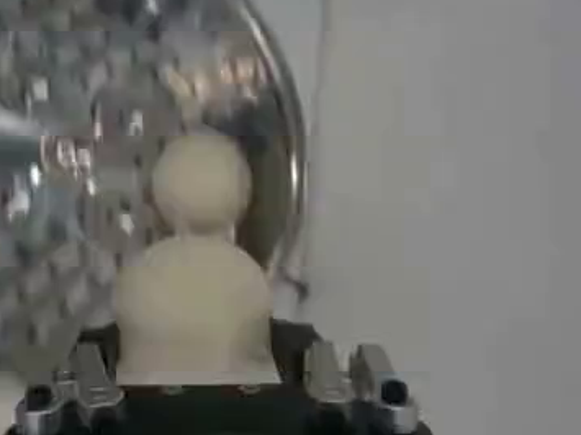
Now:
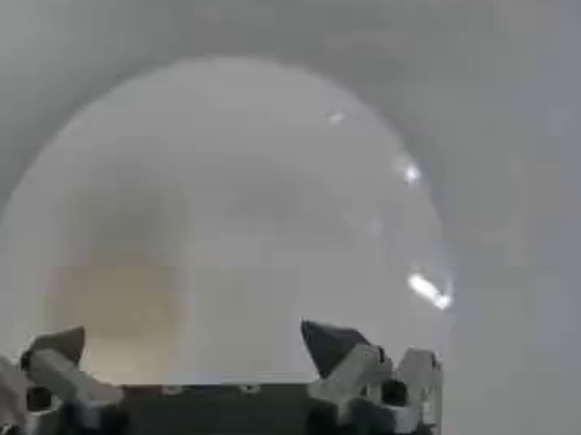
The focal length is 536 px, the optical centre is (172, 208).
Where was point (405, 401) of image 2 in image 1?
on the gripper
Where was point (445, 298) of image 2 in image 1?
out of view
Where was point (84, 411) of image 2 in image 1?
on the gripper
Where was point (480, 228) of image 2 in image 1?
out of view
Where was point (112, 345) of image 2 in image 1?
out of view
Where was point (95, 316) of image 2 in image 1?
out of view
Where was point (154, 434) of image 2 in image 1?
on the gripper
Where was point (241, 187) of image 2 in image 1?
out of view
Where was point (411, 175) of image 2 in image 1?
out of view
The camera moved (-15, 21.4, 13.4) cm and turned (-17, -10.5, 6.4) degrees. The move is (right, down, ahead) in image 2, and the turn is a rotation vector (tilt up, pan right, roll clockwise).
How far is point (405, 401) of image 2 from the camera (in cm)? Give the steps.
Match in image 1: it moves with the camera, so can't triangulate
Estimated depth ≈ 13.0 cm
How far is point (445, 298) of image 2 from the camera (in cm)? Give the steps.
Match in image 1: out of view, so can't triangulate
Estimated depth ≈ 38.5 cm
